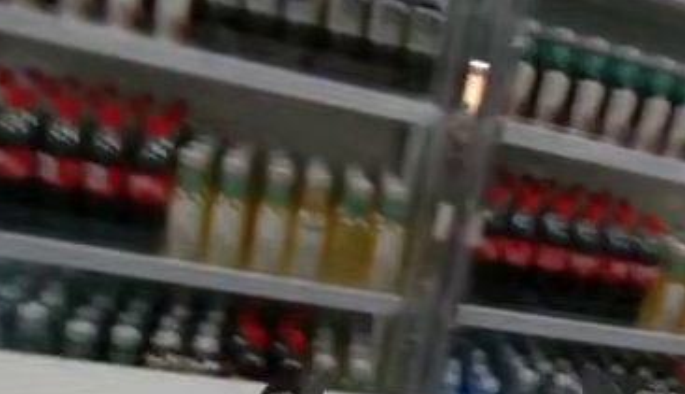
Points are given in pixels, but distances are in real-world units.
(1) What's the straight distance from the point at (532, 378) over to the point at (549, 75)?
Solution: I get 0.60 meters.
(2) What's the straight distance from the point at (165, 323) over to the point at (611, 303)?
Solution: I get 0.89 meters.
(3) What's the straight distance from the point at (21, 281) over to the point at (23, 344)?
Solution: I get 0.15 meters.
(4) From this vantage point, how far off is the point at (21, 281)?
Solution: Depth: 1.23 meters.
(5) distance camera the point at (532, 378)
Solution: Close to 1.20 meters.
(6) Guess how far the point at (140, 105) is from the lens.
Solution: Roughly 1.22 meters from the viewpoint.
(7) Check whether the distance from the camera to the point at (611, 303) exceeds 0.6 meters.
Solution: Yes
